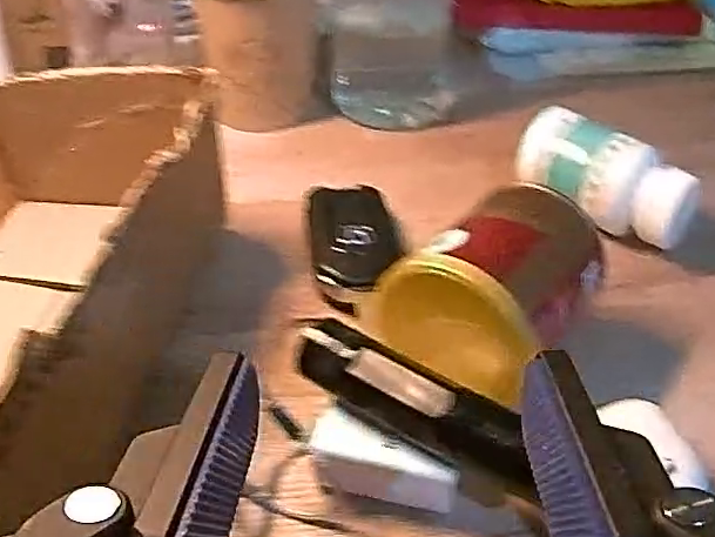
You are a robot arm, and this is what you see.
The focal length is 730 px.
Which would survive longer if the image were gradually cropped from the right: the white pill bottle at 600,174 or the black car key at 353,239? the black car key
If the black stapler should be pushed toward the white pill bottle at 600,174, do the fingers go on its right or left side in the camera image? left
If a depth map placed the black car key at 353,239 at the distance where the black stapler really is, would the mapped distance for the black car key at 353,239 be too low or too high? too low
